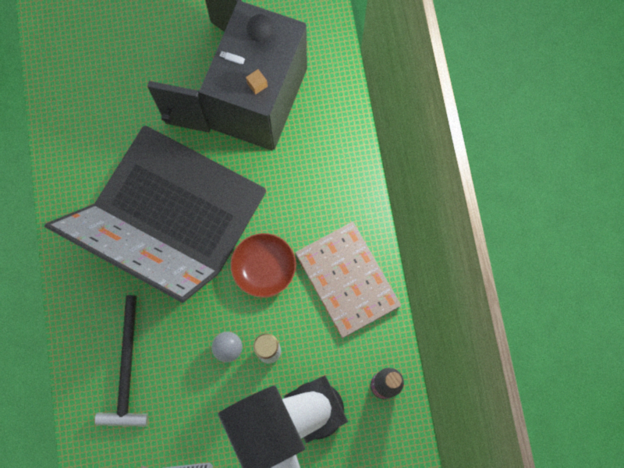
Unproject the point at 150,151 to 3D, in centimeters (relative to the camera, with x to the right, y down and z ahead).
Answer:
(-38.0, -19.3, 191.2)

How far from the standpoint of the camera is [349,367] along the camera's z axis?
1.809 meters

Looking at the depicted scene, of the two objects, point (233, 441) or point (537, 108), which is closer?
point (233, 441)

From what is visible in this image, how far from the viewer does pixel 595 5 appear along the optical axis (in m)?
2.893

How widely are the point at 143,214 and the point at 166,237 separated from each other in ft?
0.254

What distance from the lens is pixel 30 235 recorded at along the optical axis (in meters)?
2.704

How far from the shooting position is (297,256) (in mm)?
1847

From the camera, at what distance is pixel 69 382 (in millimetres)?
1802

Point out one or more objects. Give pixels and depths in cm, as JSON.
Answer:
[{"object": "book", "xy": [348, 279], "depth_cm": 183.4}, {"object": "plug", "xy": [232, 58], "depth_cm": 172.9}]

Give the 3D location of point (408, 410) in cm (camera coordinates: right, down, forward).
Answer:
(21.2, 38.8, 178.7)

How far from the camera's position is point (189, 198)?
1886mm

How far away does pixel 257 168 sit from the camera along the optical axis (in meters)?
1.915

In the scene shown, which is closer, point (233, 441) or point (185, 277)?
point (233, 441)

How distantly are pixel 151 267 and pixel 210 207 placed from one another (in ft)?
0.760

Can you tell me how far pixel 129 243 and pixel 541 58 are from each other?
5.677ft

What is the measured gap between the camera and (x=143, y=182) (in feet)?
6.213

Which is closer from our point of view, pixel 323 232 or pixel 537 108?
pixel 323 232

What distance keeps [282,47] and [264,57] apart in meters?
0.045
